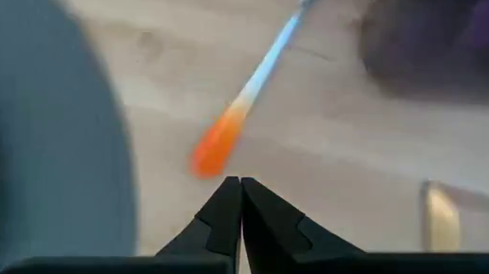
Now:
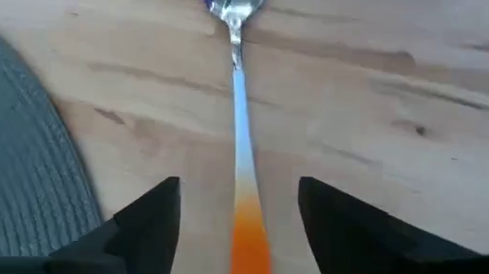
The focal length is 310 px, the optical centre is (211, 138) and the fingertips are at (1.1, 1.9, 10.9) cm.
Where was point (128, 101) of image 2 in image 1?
[144, 16]
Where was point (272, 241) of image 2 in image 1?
[240, 140]
